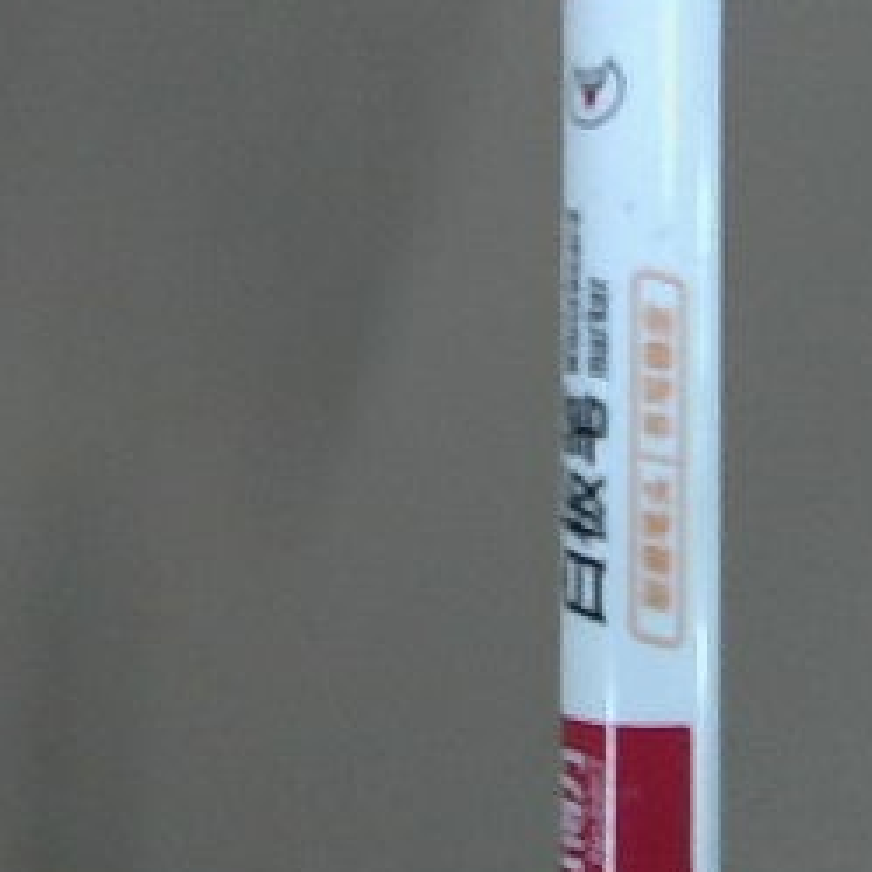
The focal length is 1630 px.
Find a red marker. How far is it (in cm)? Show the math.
Location: (635, 523)
Edge pixels: (560, 510), (721, 509)
Size in pixels = sqrt((721 - 560)**2 + (510 - 509)**2) = 161 px
Physical size ~ 1.4 cm
Distance from the camera = focal length * physical size / size in pixels = 1630 * 1.4 / 161 = 14.2 cm
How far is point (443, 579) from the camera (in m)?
0.28
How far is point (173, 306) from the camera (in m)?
0.28
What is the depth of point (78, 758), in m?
0.27
